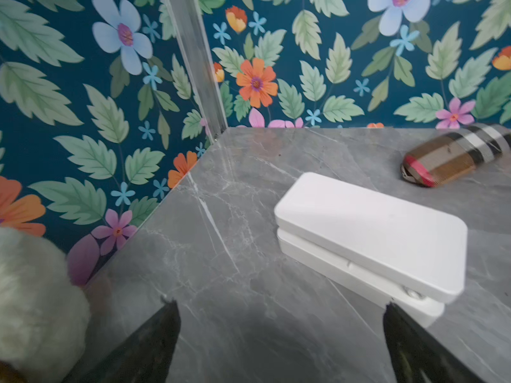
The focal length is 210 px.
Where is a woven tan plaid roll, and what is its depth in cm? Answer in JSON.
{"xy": [448, 156], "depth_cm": 26.3}
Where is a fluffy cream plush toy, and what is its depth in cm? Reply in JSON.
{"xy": [37, 309], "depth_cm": 12.2}
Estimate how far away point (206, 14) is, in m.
0.385
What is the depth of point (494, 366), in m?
0.142
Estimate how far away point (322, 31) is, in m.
0.360
